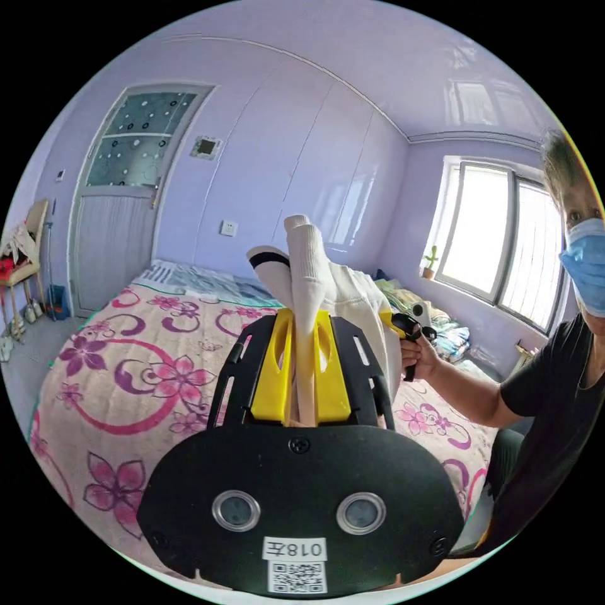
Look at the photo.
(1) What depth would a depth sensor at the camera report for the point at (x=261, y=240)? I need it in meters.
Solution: 1.48 metres.
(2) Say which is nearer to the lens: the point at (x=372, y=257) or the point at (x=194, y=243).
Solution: The point at (x=194, y=243).
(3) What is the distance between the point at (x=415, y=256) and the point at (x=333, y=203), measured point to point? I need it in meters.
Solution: 1.14 metres.
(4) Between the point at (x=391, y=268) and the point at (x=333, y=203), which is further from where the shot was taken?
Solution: The point at (x=391, y=268).
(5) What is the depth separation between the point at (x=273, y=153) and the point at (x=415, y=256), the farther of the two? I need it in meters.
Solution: 0.64 metres.
